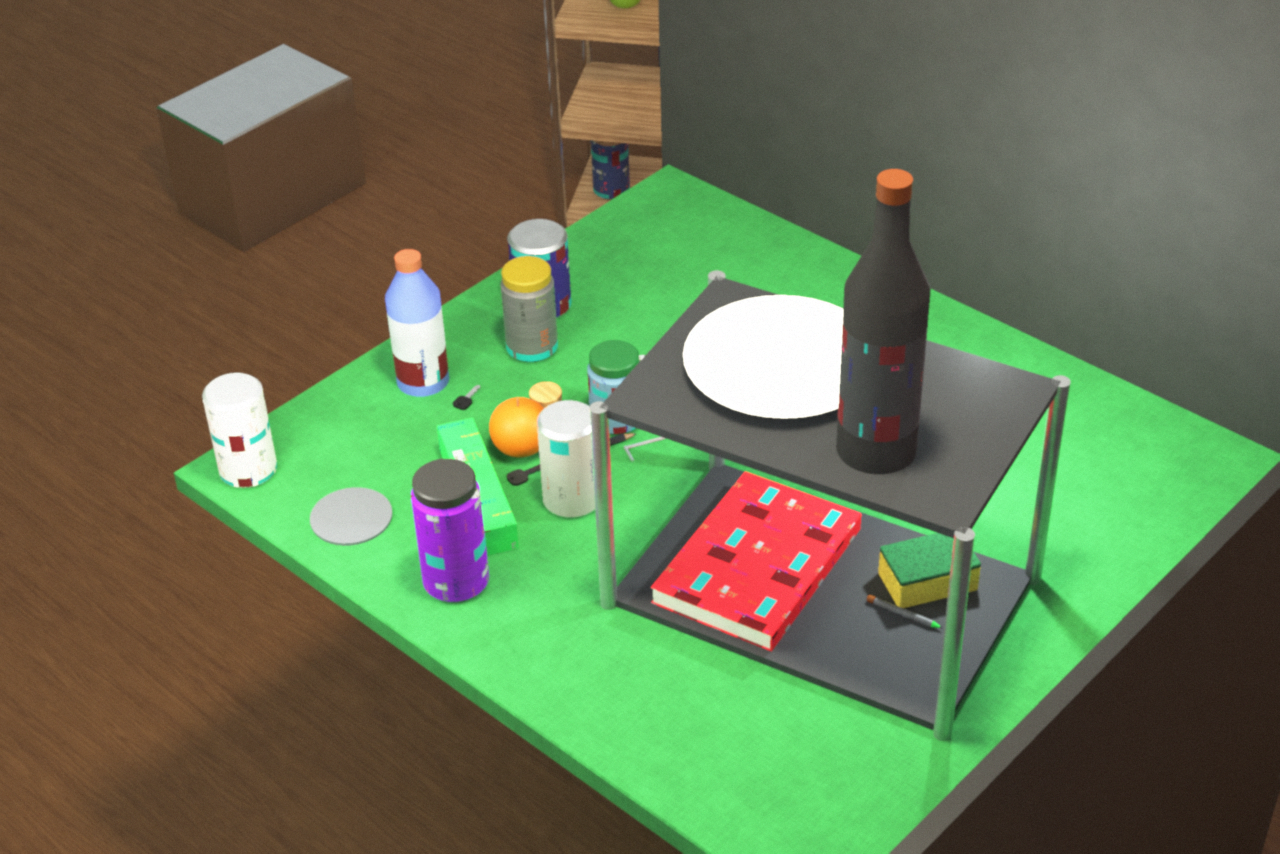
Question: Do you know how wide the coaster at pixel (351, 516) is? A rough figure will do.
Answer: 0.1 meters

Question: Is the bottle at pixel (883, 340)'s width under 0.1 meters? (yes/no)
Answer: yes

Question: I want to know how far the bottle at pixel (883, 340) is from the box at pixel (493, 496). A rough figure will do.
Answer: 0.6 meters

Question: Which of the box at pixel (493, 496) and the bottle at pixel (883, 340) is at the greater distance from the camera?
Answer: the box

